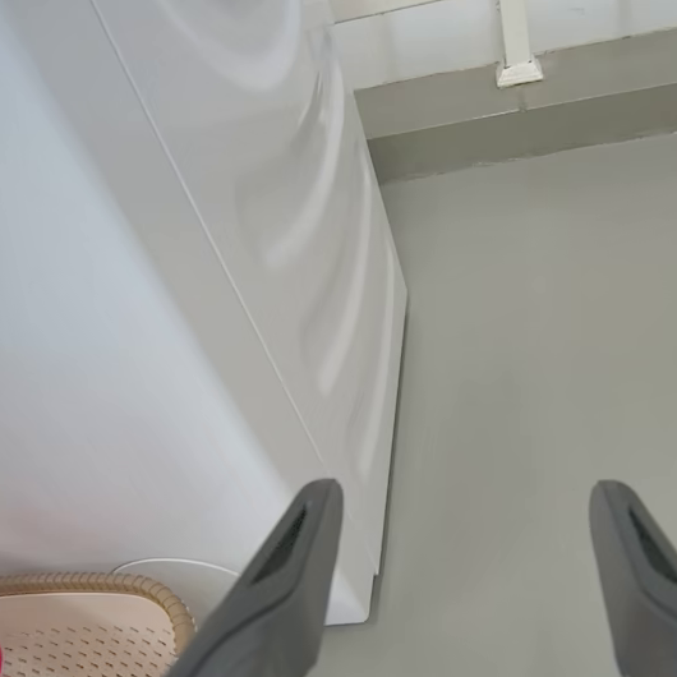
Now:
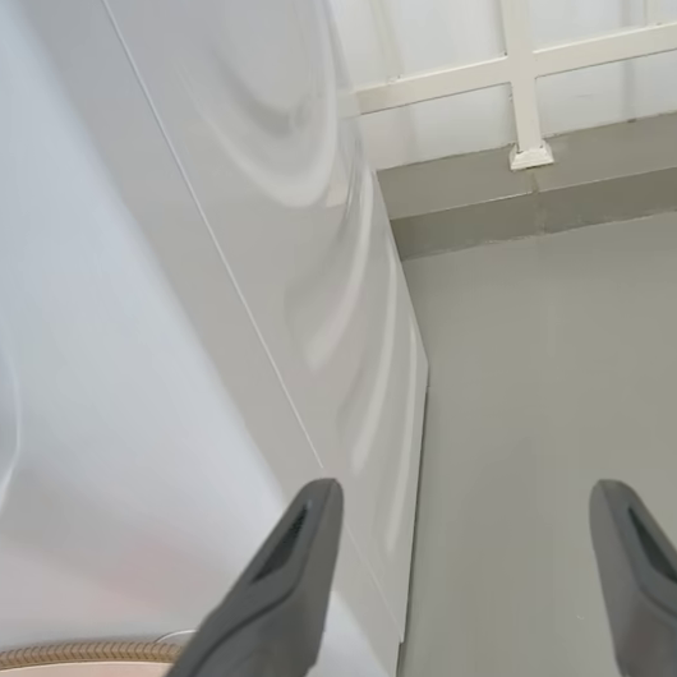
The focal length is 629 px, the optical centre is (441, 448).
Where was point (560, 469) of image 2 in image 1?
[543, 399]
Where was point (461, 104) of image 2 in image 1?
[444, 13]
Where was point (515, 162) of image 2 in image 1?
[502, 79]
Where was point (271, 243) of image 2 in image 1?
[218, 122]
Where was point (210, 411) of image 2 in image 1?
[144, 307]
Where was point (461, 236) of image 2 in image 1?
[443, 158]
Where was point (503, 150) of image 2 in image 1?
[490, 67]
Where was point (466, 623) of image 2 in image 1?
[444, 557]
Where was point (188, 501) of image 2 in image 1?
[130, 415]
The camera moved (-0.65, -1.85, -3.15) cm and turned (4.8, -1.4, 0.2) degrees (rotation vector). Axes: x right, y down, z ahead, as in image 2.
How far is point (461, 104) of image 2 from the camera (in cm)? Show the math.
In image 1: (444, 13)
Lens distortion: too large to triangulate
Depth by eye ≈ 115.1 cm
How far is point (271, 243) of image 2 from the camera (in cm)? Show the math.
In image 1: (218, 122)
Lens distortion: small
Without the rotation = (218, 122) rotated by (-4.8, 1.4, -0.2) degrees = (242, 189)
Disparity in y = 189 − 243 = -54 px
Pixels from centre = 189 − 448 = -259 px
Depth = (focal length × move down − pixels from centre × move ahead) ÷ disparity = (629 × (-1.85) − (-259) × (-3.15)) ÷ (-54) = (-1163.65 − 815.85) ÷ (-54) = -1979.5 ÷ (-54) = 36.7 cm
